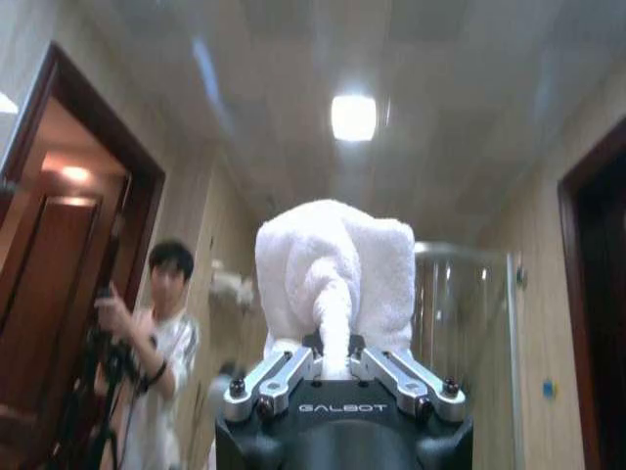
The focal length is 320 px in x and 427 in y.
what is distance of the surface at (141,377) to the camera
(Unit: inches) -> approximately 49.1 in
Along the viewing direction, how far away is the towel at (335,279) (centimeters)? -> approximately 18.7 cm
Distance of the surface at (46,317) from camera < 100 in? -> yep
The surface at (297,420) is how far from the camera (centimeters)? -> approximately 11.7 cm
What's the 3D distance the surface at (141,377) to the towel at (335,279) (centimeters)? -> approximately 133.8 cm
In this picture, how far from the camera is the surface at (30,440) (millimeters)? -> approximately 1496 mm
